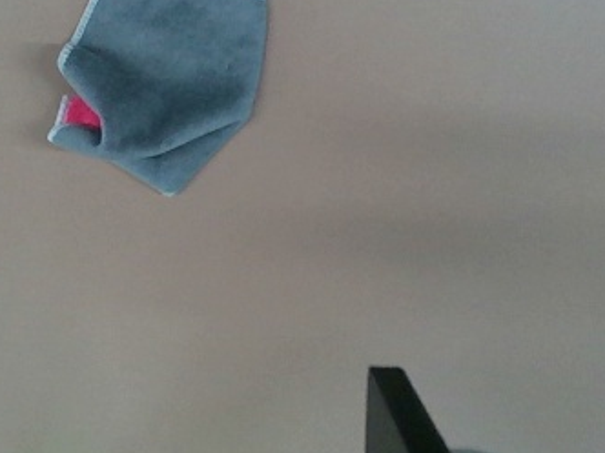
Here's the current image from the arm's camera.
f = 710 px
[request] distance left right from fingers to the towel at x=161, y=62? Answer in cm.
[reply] left 2.6 cm
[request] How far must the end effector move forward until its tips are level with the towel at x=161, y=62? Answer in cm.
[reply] roughly 41.6 cm
